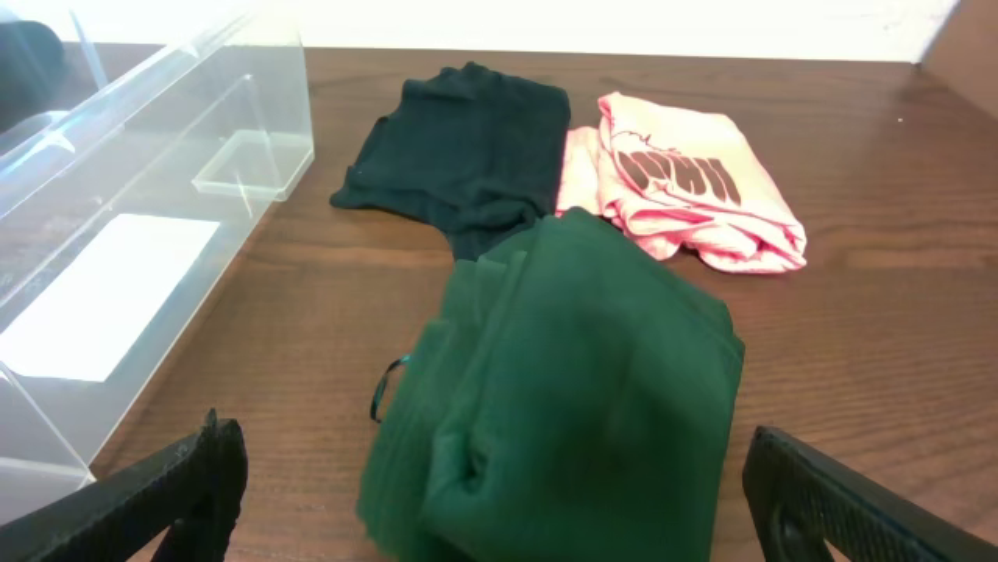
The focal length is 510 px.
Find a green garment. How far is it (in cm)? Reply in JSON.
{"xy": [546, 459], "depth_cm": 17.0}
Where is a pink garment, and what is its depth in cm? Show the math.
Location: (663, 172)
Endpoints: (564, 160), (785, 206)
Span in pixels = sqrt((785 - 564)^2 + (206 - 160)^2) = 226 px
Real span: about 15.5 cm
Depth = focal length * real span / span in pixels = 510 * 15.5 / 226 = 35.0 cm
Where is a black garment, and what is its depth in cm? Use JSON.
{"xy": [459, 161], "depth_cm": 36.6}
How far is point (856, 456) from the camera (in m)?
0.24
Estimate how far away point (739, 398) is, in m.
0.26
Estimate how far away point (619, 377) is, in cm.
19.5
